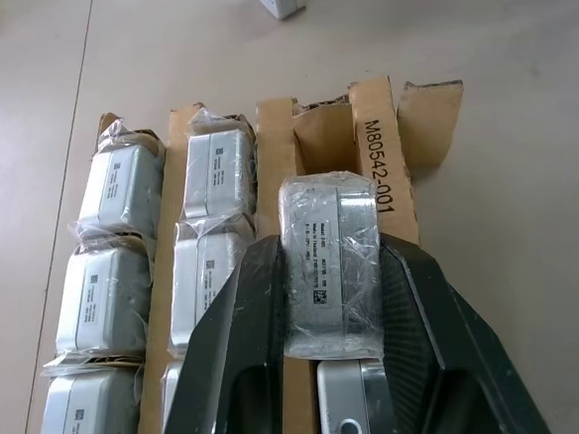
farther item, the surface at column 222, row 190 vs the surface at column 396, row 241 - the surface at column 222, row 190
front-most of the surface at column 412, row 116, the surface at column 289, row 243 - the surface at column 289, row 243
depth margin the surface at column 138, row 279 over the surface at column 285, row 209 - 2.2 in
